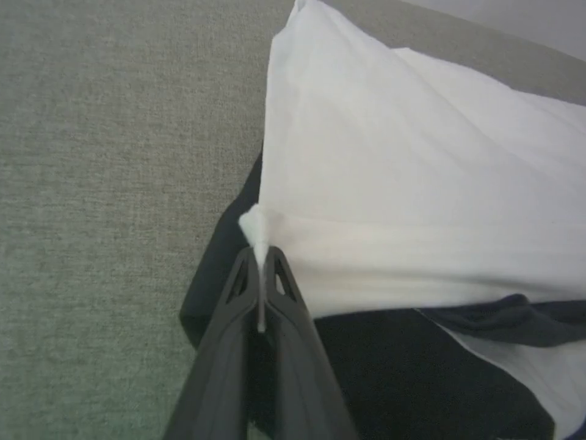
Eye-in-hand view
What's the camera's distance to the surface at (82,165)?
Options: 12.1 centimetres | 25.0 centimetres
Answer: 12.1 centimetres
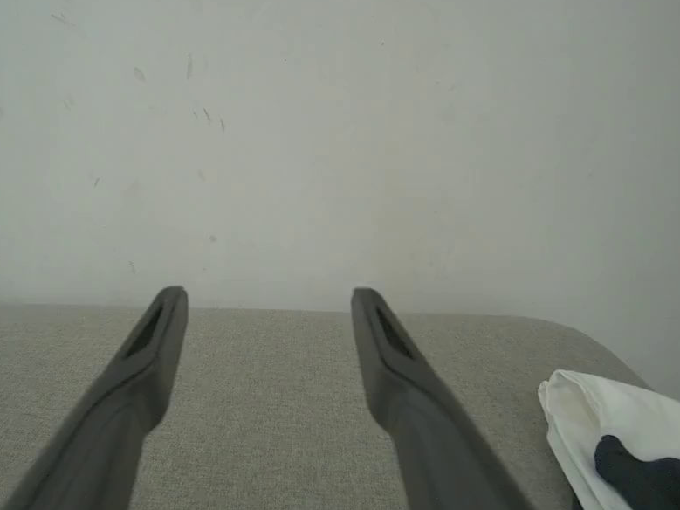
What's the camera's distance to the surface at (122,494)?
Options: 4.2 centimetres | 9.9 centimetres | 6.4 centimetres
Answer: 6.4 centimetres
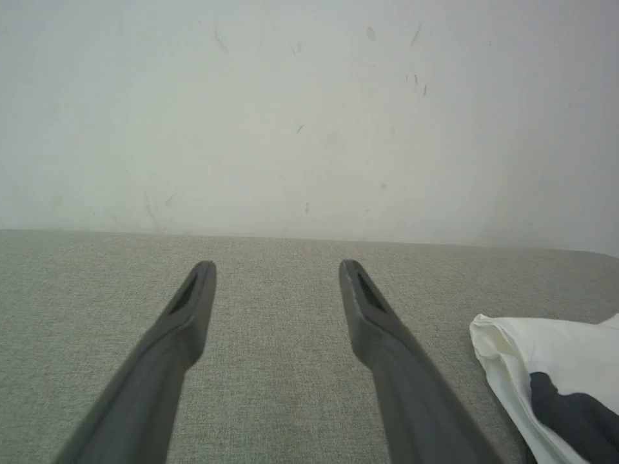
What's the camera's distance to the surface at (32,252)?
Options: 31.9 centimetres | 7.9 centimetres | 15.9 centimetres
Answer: 31.9 centimetres
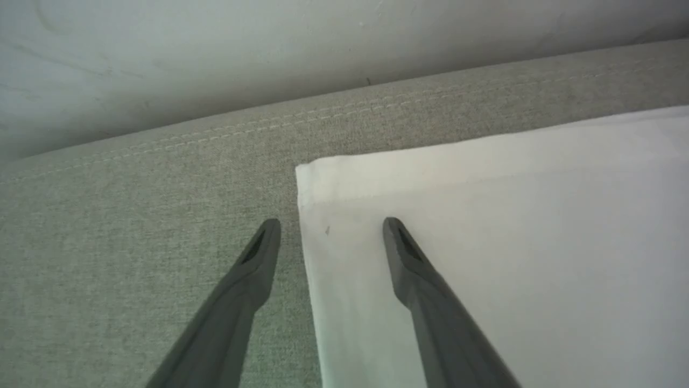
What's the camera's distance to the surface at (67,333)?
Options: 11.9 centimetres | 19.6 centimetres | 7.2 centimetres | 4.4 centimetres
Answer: 11.9 centimetres
